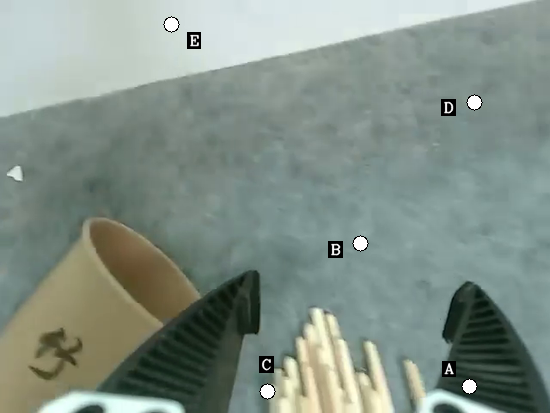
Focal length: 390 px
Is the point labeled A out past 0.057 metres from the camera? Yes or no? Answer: yes
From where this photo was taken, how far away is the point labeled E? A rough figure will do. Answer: approx. 0.23 metres
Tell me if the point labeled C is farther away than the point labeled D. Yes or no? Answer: no
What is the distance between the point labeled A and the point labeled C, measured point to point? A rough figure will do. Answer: approx. 0.13 metres
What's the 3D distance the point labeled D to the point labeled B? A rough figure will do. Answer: approx. 0.11 metres
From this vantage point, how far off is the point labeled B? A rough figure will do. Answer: approx. 0.21 metres
